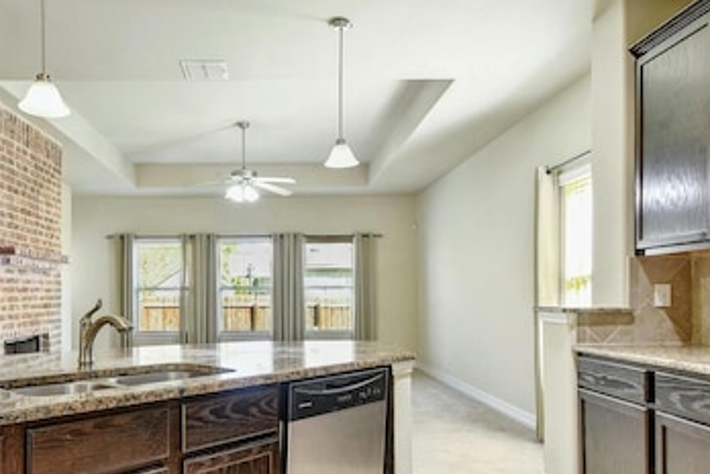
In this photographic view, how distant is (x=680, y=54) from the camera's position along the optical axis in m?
2.84

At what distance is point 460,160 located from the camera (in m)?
6.70

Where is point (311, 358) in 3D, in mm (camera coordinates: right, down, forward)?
(-185, 495, 2306)

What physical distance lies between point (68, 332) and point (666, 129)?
739 centimetres

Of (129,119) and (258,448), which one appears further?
(129,119)

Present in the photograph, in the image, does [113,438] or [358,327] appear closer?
[113,438]

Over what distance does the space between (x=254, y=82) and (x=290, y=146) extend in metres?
2.14

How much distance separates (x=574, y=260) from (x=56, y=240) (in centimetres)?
455

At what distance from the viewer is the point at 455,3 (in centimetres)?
313

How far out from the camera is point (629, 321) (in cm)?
304

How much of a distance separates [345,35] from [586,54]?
5.03ft

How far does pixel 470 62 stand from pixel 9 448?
136 inches

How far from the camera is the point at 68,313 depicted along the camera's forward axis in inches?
307

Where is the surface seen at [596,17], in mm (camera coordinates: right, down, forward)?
(1267, -1153, 3394)

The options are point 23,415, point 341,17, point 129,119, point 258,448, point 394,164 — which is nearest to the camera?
point 23,415

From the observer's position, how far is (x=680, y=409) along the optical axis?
239 centimetres

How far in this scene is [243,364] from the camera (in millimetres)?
2122

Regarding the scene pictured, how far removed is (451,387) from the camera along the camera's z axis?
6.95 m

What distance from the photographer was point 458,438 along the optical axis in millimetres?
4596

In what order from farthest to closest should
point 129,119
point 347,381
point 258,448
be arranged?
point 129,119
point 347,381
point 258,448

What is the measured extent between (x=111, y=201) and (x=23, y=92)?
4114 millimetres

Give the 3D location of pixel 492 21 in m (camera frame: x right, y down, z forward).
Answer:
(0.72, -1.15, 3.36)
